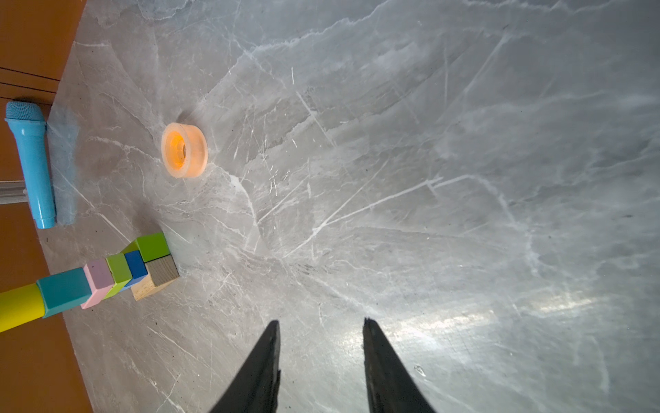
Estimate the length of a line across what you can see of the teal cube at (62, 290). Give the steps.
Actual span ≈ 3.4 cm
Edges: (57, 274), (68, 308)
Span in the image = √((68 - 57)² + (308 - 274)²) = 36 px
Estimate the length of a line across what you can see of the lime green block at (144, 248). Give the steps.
Actual span ≈ 3.0 cm
Edges: (140, 236), (148, 261)
Span in the image = √((148 - 140)² + (261 - 236)²) = 26 px
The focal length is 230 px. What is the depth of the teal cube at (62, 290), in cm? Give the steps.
Distance from the camera = focal length × actual span / span in the image = 230 × 3.4 / 36 = 21.7 cm
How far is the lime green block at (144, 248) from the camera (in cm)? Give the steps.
Distance from the camera = focal length × actual span / span in the image = 230 × 3.0 / 26 = 26.5 cm
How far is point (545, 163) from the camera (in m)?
0.116
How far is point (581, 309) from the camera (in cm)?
11.7
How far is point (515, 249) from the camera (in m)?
0.126
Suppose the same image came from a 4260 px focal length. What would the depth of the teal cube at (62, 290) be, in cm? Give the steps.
Distance from the camera = focal length × actual span / span in the image = 4260 × 3.4 / 36 = 402.3 cm
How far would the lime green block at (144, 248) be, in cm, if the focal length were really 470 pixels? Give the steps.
Distance from the camera = focal length × actual span / span in the image = 470 × 3.0 / 26 = 54.2 cm
